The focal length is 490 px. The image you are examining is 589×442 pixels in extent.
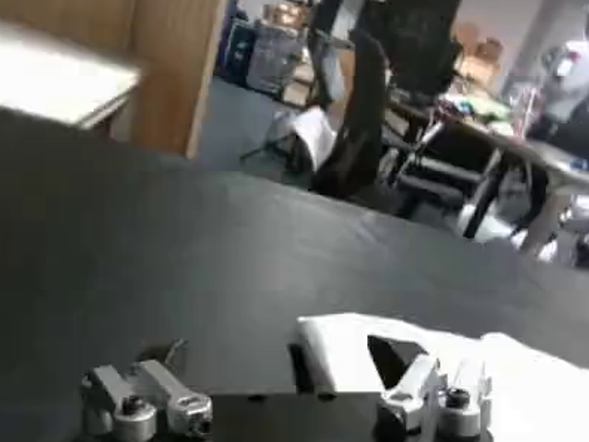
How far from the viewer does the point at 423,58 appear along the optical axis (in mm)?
2246

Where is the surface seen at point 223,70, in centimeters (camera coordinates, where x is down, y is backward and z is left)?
(-189.4, -618.4, 90.1)

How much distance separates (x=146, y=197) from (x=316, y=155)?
120.31 inches

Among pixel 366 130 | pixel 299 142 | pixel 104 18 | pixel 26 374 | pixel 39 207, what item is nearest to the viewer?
pixel 26 374

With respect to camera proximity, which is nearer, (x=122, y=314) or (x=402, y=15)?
(x=122, y=314)

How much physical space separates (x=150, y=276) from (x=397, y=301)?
19.1 cm

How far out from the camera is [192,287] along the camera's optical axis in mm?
316

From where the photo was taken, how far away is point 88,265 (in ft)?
0.988

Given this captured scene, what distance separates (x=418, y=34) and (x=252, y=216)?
203.5 centimetres

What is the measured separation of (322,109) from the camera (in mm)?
3741

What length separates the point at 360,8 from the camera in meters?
3.048

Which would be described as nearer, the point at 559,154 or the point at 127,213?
the point at 127,213

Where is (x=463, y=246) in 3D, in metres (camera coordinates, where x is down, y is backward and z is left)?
(0.028, -0.552, -0.183)

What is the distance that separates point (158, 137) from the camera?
3.512 ft

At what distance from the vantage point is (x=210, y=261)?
35.5 cm

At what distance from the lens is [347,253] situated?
17.32 inches

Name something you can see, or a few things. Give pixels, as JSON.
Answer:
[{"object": "white cloth", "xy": [588, 420]}]

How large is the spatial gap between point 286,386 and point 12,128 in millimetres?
383
